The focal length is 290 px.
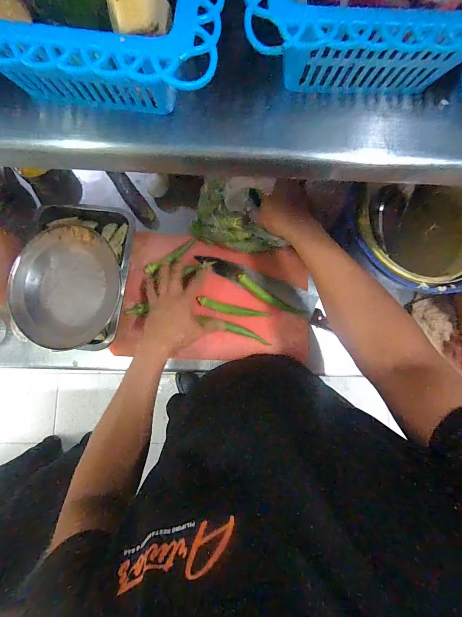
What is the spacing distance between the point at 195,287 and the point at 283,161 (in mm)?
335

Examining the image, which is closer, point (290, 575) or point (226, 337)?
point (290, 575)

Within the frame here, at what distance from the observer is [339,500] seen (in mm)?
342

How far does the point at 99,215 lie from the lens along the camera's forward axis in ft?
1.754

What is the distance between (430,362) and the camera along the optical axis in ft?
1.015

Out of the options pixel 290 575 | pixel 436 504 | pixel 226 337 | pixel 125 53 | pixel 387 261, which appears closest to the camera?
pixel 125 53

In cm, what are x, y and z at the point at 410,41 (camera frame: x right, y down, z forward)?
(6.9, -10.3, 11.4)

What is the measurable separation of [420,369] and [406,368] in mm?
13

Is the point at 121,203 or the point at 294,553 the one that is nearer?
the point at 294,553

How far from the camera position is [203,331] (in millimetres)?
519

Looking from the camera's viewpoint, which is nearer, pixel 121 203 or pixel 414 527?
pixel 414 527

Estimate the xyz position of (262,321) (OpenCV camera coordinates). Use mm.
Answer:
(57, 24, 530)

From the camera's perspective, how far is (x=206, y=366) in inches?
20.06

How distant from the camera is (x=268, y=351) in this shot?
52.7 centimetres

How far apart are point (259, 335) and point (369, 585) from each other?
0.339 m

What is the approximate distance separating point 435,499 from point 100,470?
374 mm

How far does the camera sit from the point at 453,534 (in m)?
0.264

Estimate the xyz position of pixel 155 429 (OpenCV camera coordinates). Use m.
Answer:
(-0.109, 0.175, 0.425)

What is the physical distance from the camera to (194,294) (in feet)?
1.701

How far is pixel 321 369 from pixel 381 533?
26.4 cm

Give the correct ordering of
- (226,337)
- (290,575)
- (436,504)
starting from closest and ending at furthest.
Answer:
(436,504)
(290,575)
(226,337)

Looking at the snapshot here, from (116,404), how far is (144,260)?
0.833ft

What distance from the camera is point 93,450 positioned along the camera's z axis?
37.7cm
